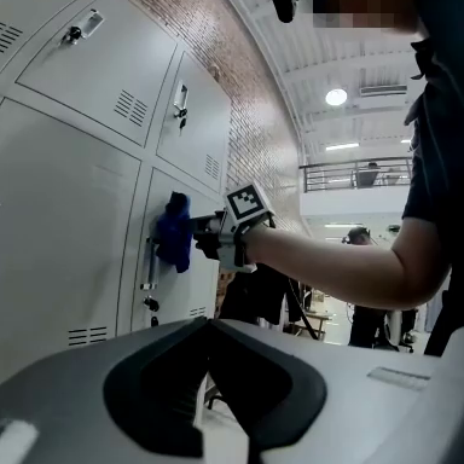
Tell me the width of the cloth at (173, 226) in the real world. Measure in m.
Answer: 0.072 m
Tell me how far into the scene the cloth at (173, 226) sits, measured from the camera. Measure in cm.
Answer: 36.3 cm
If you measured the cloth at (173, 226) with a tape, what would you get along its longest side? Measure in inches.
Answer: 6.0 in
